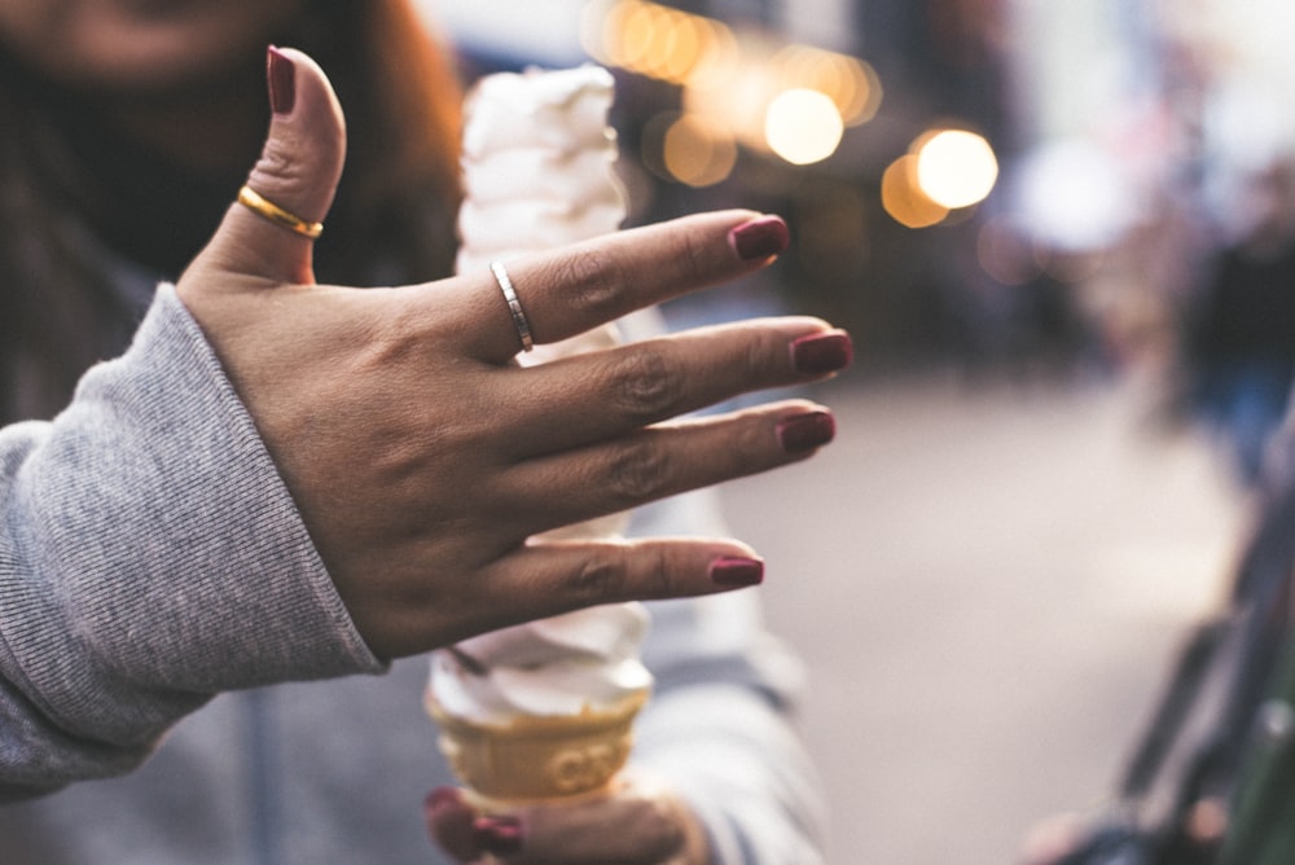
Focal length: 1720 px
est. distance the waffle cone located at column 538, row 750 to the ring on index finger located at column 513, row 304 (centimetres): 15.0
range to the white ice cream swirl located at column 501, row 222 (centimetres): 48.7
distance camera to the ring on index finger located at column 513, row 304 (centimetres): 42.2
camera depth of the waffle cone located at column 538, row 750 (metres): 0.506
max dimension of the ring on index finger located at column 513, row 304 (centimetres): 2.3
